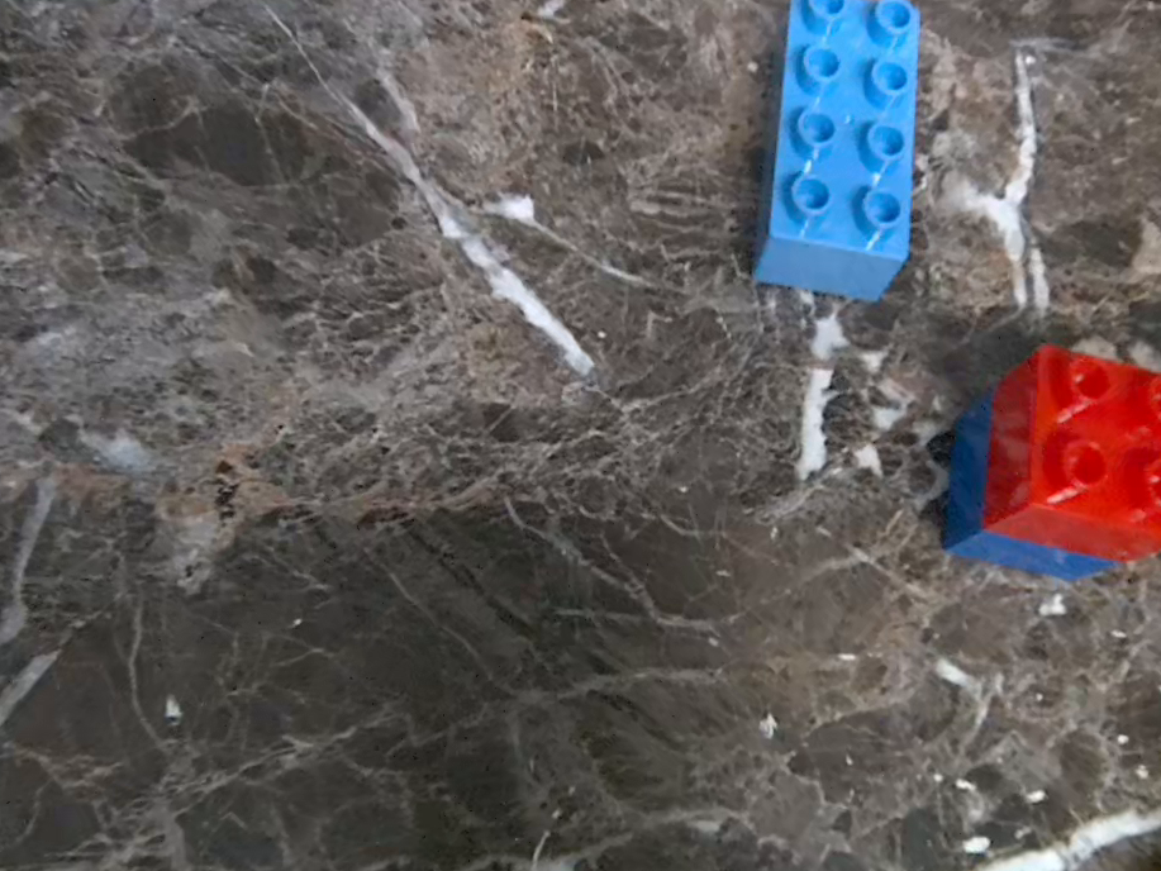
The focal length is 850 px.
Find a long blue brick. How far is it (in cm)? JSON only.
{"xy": [847, 123], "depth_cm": 19.5}
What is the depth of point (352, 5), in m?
0.21
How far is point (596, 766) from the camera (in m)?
0.18
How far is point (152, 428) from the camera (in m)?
0.18
